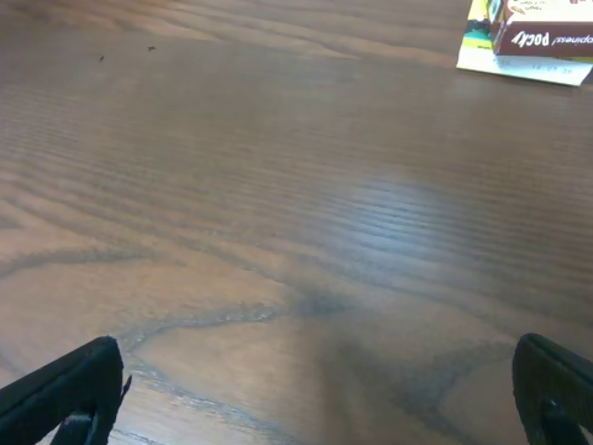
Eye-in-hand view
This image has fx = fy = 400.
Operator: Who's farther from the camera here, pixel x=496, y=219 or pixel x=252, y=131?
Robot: pixel x=252, y=131
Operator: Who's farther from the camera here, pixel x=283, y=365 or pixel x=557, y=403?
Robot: pixel x=283, y=365
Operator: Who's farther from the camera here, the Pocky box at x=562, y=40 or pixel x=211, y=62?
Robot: pixel x=211, y=62
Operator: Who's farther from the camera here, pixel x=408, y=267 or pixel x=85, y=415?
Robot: pixel x=408, y=267
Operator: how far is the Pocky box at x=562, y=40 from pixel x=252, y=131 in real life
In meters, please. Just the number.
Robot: 0.195
